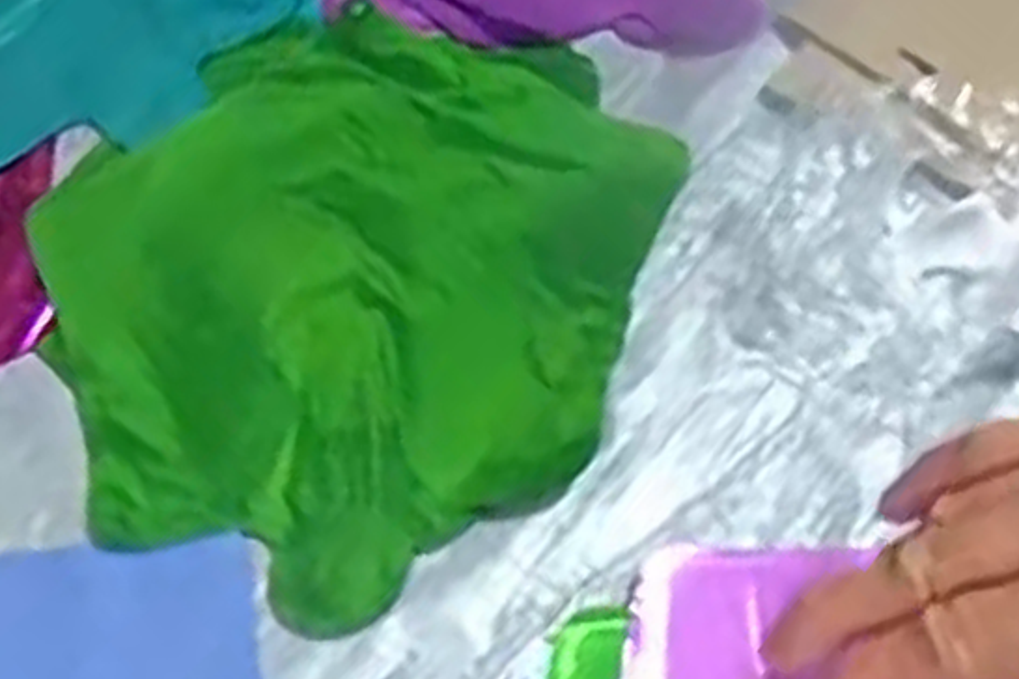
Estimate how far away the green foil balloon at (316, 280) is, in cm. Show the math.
Opposite edges: (26, 222), (664, 218)
Actual span ≈ 23.2 cm
Span in the image = √((664 − 26)² + (222 − 218)²) = 638 px
Focal length ≈ 1360 px
Distance = focal length × actual span ÷ span in the image = 1360 × 23.2 ÷ 638 = 49.5 cm
